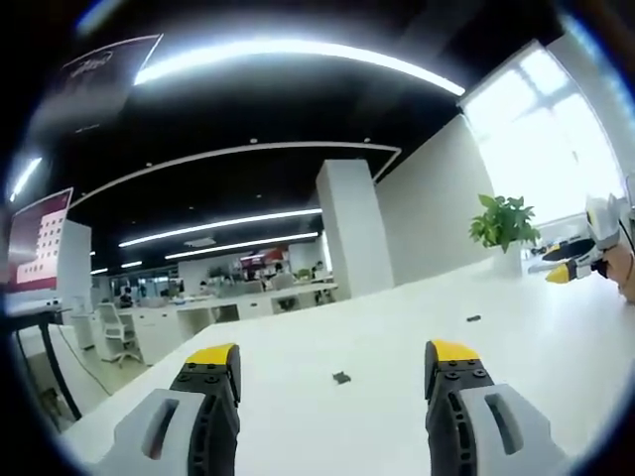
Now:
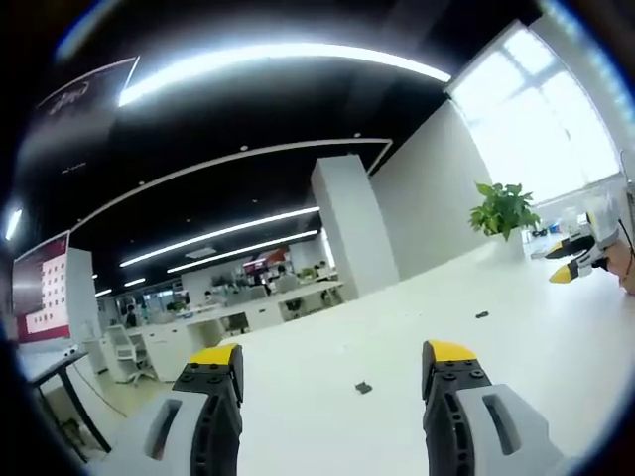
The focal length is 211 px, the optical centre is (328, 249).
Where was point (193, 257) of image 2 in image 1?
[193, 246]
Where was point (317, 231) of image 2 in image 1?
[318, 233]
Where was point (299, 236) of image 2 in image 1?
[299, 236]
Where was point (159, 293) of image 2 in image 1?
[154, 278]
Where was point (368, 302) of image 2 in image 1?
[360, 303]
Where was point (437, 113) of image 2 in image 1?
[447, 126]
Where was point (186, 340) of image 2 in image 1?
[175, 325]
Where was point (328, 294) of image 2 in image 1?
[322, 296]
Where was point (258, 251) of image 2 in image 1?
[257, 247]
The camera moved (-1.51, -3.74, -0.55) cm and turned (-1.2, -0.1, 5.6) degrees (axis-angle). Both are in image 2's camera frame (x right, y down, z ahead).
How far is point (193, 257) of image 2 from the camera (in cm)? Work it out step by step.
Same point in image 1: (193, 246)
Lens distortion: too large to triangulate
Depth ≈ 436.7 cm
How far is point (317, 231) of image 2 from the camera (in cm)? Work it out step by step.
Same point in image 1: (318, 233)
Lens distortion: small
Corrected for the turn = (318, 233) rotated by (1.2, 0.1, -5.6) degrees = (317, 230)
Disparity in y = 230 − 231 = -1 px, too small to triangulate
Depth ≈ 504.1 cm
